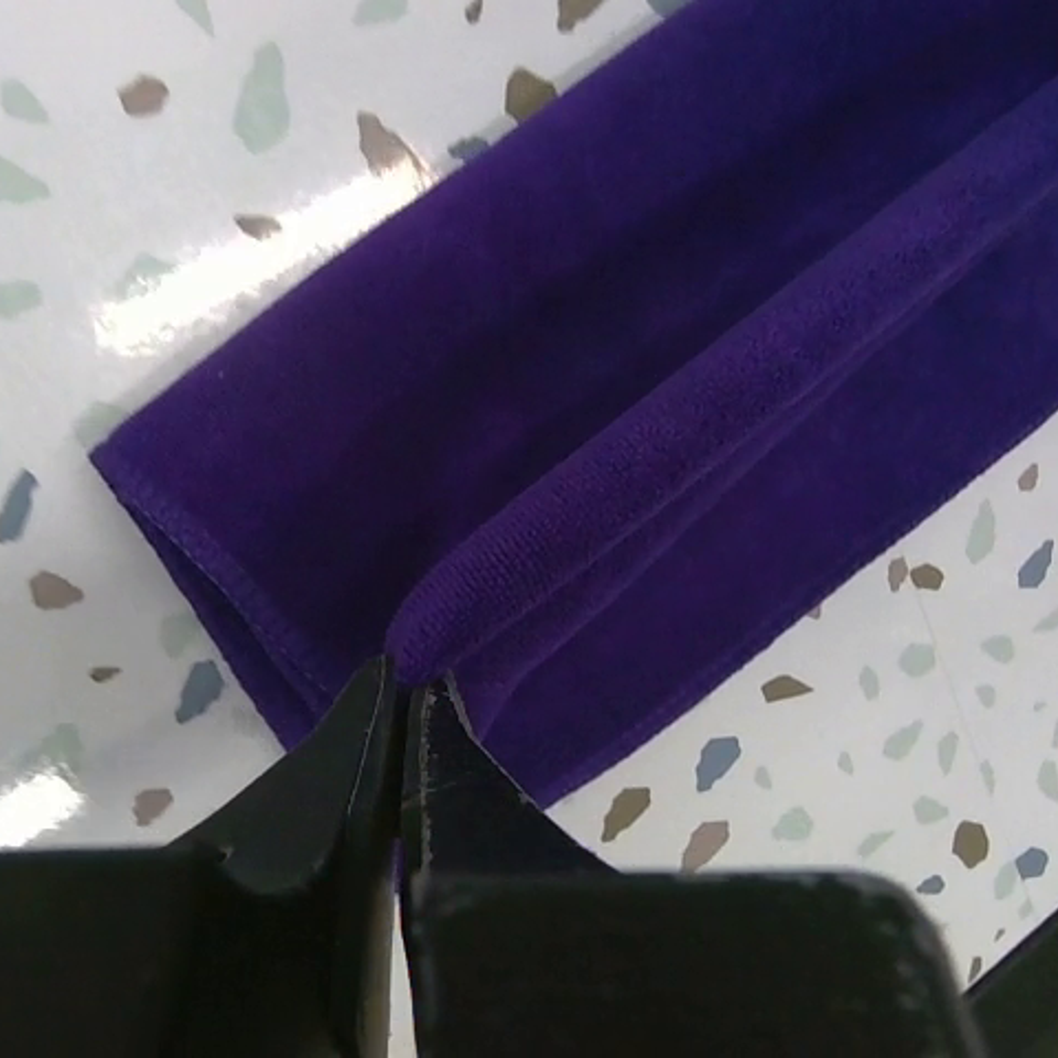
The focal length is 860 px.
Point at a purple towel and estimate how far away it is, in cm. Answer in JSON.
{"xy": [583, 527], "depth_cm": 14.6}
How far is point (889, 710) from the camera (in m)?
0.27
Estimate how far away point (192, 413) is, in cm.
19.0
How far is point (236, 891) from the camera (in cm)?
4.0
